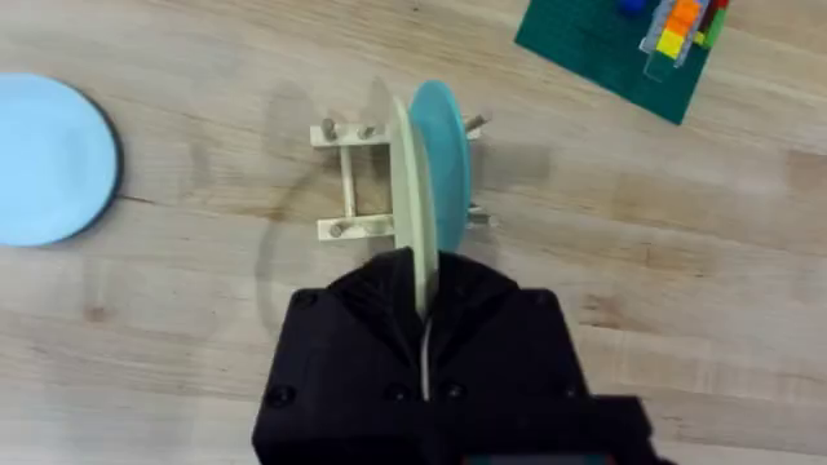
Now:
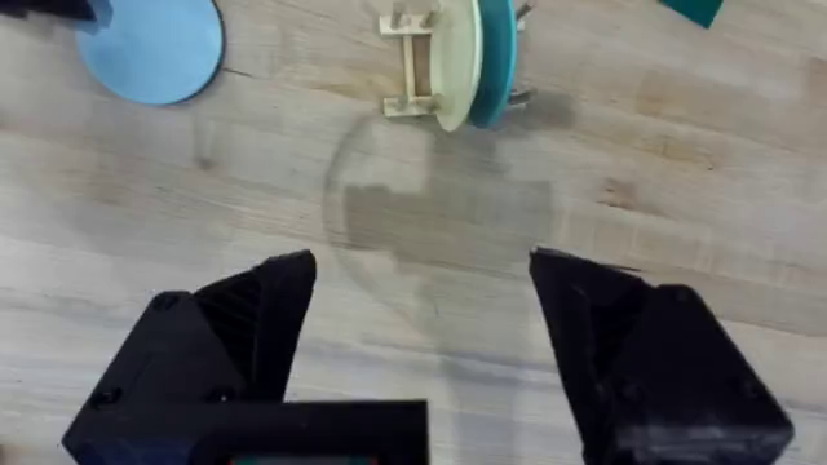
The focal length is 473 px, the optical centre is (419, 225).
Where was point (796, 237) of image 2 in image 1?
[800, 344]
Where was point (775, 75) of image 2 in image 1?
[755, 170]
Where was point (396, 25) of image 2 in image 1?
[330, 136]
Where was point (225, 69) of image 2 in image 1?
[123, 196]
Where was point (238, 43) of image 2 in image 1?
[139, 166]
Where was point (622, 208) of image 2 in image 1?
[607, 328]
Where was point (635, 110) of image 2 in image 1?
[610, 216]
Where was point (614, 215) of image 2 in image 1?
[599, 336]
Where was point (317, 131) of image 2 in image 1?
[240, 263]
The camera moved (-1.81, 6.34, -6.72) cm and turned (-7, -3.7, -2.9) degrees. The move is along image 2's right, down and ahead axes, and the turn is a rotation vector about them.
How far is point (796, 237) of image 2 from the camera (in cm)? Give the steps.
Same point in image 1: (800, 344)
Lens distortion: small
Without the rotation = (800, 344) rotated by (7, 3.7, 2.9) degrees = (837, 309)
Disparity in y = 309 − 237 = 72 px
Pixels from centre = 309 − 225 = 84 px
Depth = (focal length × move down − pixels from centre × move ahead) / disparity = (473 × 6.34 − 84 × (-6.72)) / 72 = (2998.82 − (-564.48)) / 72 = 3563.3 / 72 = 49.5 cm
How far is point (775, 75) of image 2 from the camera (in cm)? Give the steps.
Same point in image 1: (755, 170)
Lens distortion: small
Without the rotation = (755, 170) rotated by (7, 3.7, 2.9) degrees = (815, 125)
Disparity in y = 125 − 75 = 50 px
Pixels from centre = 125 − 225 = -100 px
Depth = (focal length × move down − pixels from centre × move ahead) / disparity = (473 × 6.34 − (-100) × (-6.72)) / 50 = (2998.82 − 672) / 50 = 2326.82 / 50 = 46.5 cm
